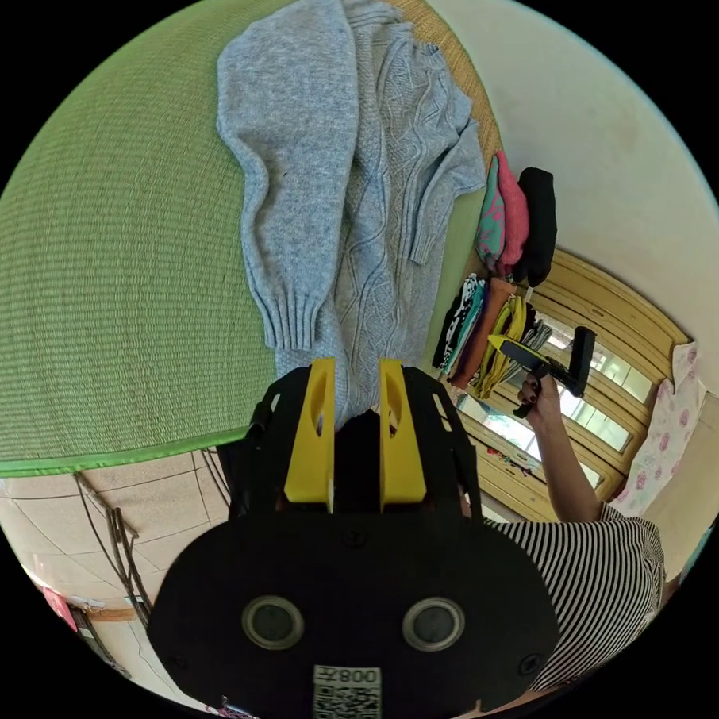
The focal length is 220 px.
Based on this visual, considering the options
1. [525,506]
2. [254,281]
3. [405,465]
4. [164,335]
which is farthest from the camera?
[525,506]

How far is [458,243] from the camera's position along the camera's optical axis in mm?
562

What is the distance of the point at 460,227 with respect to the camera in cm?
52.9

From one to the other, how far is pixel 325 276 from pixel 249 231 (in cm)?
10.5

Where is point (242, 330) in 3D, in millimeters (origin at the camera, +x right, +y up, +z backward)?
(-130, 33, -228)

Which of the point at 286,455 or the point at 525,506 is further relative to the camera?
the point at 525,506

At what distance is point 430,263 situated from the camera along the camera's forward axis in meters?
0.484

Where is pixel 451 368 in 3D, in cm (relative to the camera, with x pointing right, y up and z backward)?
(35.8, -3.3, -81.9)

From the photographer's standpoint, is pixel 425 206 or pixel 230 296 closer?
pixel 230 296

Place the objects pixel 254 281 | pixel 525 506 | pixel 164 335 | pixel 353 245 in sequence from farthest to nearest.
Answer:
1. pixel 525 506
2. pixel 353 245
3. pixel 254 281
4. pixel 164 335

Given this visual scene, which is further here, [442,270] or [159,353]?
[442,270]

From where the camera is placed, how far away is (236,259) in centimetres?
19.2

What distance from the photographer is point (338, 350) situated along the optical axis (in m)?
0.317

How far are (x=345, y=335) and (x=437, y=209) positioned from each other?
351mm

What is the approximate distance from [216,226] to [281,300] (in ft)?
0.354

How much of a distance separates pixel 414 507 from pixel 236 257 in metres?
0.243

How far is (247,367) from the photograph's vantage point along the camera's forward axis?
0.252 m

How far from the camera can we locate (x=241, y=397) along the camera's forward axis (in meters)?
0.260

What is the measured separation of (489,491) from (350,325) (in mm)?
2123

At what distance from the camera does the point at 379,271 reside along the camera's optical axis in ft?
1.113

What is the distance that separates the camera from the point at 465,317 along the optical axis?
2.481ft

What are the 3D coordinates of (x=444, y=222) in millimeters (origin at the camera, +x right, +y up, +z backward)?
(198, 320, -445)

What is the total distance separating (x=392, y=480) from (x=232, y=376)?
0.239 meters
